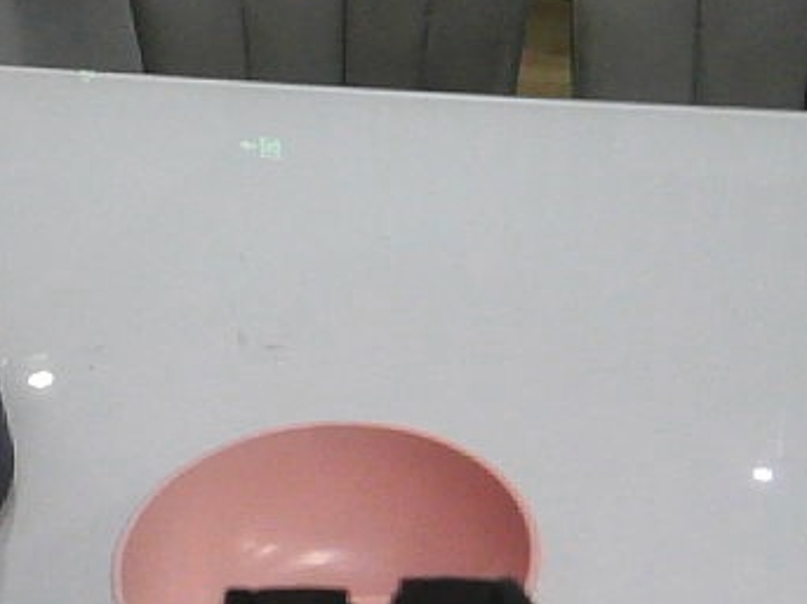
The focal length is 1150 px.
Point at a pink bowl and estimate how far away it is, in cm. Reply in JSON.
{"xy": [349, 506], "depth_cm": 42.6}
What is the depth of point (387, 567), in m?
0.420
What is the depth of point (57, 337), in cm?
60.9
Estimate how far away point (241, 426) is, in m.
0.530
